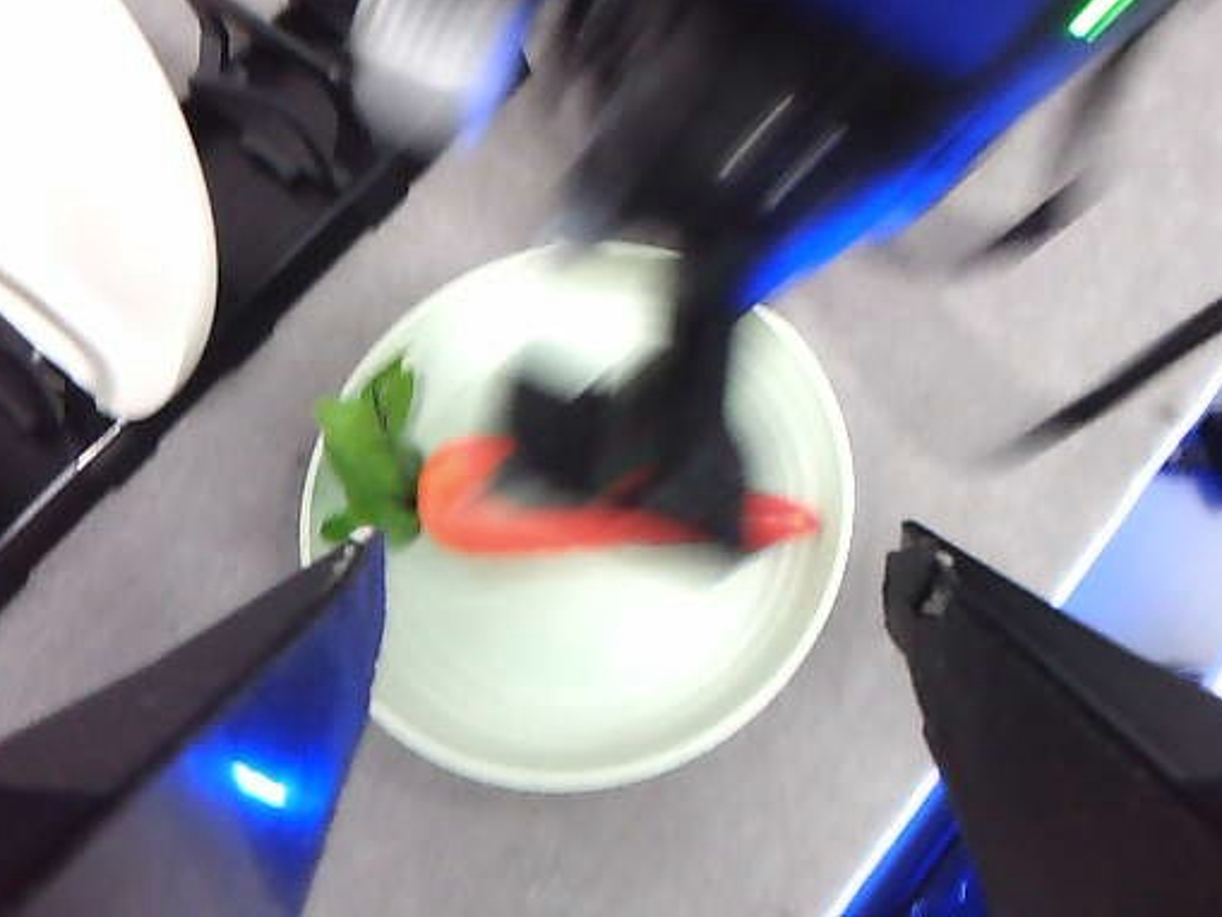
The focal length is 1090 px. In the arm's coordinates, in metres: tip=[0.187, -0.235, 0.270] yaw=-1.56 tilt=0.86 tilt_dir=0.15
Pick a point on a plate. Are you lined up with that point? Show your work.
Plate: at (574, 699)
Going straight down, the gripper lands at: (764, 795)
Gap right in the image ≈ -0.063 m
Gap up in the image ≈ 0.031 m
Image right, in the arm's axes = (cos(yaw), sin(yaw)) = (cos(-1.56), sin(-1.56)) = (0.011, -1.000)
Image up, in the arm's axes = (-sin(yaw), cos(yaw)) = (1.000, 0.011)
Move = gap right · image right + gap up · image up = -0.063 · (0.011, -1.000) + 0.031 · (1.000, 0.011) = (0.030, 0.063) m
Goal = tip + move = (0.187, -0.235) + (0.030, 0.063) = (0.217, -0.172) m
Distance to move = √(0.030² + 0.063²) = 0.070 m
Lined up (within 0.02 m)? 0.070 ≥ 0.02, so no
